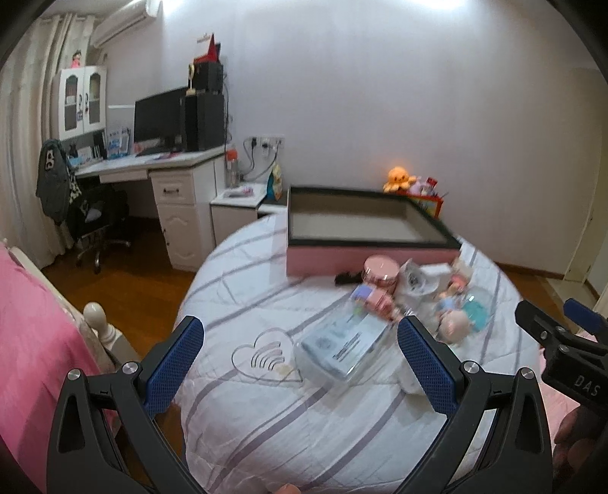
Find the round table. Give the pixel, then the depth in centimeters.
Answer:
(265,418), 15.5 centimeters

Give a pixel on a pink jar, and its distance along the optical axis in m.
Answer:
[381, 269], 0.268 m

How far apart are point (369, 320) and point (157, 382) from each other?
19.7cm

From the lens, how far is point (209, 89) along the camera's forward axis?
1069 millimetres

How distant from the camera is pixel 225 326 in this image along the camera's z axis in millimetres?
237

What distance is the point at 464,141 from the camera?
1193mm

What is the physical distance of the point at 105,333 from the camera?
429mm

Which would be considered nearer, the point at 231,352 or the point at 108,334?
the point at 231,352

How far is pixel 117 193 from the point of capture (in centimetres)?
145.5

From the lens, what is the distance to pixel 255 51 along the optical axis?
1.110m

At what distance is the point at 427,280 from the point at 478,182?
5.412ft

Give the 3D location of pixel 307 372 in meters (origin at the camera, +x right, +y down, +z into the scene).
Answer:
(0.009, 0.113, 0.195)

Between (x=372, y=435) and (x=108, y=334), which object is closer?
(x=372, y=435)

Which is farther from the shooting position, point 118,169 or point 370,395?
point 118,169

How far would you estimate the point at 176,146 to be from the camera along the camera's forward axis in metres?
1.323

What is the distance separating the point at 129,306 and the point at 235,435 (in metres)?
1.362

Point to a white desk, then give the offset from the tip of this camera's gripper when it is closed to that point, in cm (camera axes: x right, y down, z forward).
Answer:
(159, 171), offset (-75.9, -46.8, 94.0)

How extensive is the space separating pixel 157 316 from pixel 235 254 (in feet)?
3.434

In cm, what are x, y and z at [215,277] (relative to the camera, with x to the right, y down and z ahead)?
(-11.3, 3.8, 30.4)

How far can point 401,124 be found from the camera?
124.6cm
